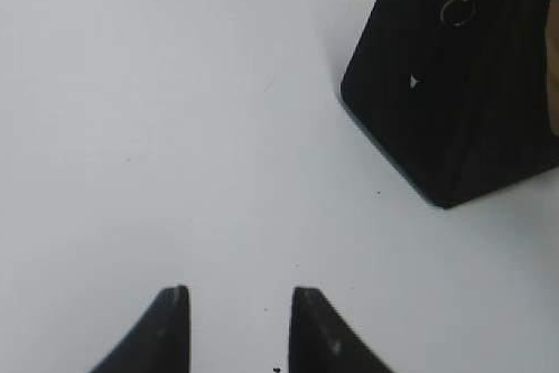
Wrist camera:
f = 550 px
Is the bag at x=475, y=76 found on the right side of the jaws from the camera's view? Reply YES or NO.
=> YES
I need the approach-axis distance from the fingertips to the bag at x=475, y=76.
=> 10.0 in
